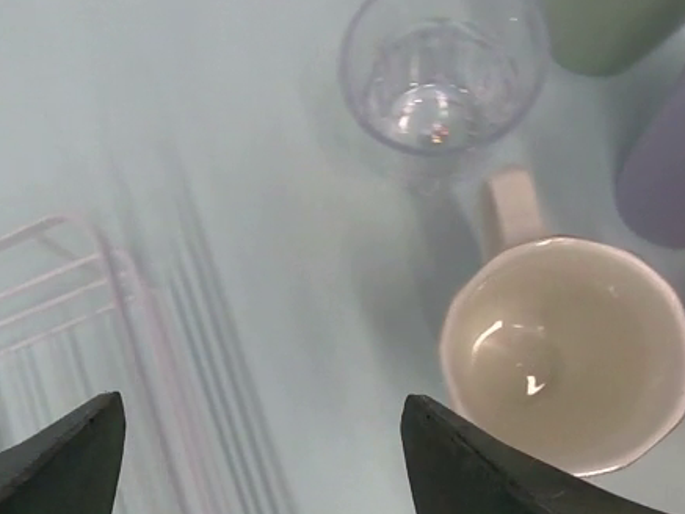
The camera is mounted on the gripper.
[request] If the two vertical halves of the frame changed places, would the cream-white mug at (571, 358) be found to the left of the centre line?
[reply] yes
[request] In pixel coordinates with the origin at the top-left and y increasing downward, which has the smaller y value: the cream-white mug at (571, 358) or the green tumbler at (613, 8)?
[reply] the green tumbler
